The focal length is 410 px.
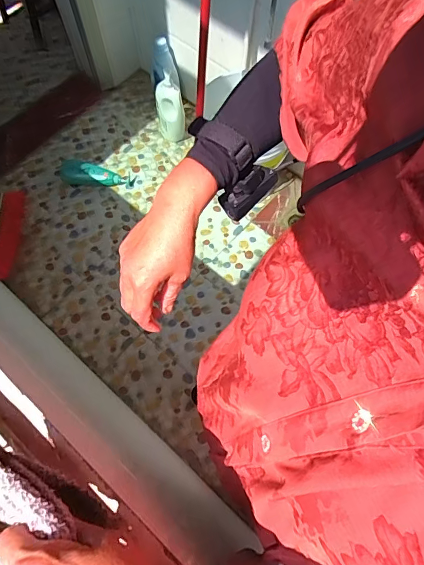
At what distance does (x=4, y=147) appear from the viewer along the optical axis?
1762 millimetres

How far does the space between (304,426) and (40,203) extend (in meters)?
1.60

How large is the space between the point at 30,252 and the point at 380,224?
1524mm

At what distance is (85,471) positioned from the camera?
1.165 feet

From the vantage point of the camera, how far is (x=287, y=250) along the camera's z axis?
29.5 cm

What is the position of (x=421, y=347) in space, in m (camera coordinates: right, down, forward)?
(0.101, 0.031, 0.195)

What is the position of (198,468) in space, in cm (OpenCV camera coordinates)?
(-4.0, 57.4, 125.7)

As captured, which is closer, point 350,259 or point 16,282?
point 350,259

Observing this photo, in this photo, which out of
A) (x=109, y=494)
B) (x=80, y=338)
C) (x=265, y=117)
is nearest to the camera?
(x=109, y=494)

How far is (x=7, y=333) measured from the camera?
1325 millimetres

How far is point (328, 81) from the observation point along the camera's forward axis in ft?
1.07

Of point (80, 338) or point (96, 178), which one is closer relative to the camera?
point (80, 338)

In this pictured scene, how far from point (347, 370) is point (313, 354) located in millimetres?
27

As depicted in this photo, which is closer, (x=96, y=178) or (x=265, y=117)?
(x=265, y=117)

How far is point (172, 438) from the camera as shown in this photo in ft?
4.22

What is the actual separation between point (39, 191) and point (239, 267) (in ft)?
2.82

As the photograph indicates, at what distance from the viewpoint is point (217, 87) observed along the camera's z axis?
138.7 centimetres

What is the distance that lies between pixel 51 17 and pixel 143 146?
833 mm

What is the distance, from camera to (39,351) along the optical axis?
1.34 m

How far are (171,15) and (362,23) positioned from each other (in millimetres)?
1500

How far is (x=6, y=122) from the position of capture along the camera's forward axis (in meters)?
1.76

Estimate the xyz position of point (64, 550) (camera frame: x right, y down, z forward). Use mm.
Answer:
(-80, 145, 220)

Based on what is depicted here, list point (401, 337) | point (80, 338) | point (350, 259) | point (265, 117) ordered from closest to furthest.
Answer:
1. point (401, 337)
2. point (350, 259)
3. point (265, 117)
4. point (80, 338)
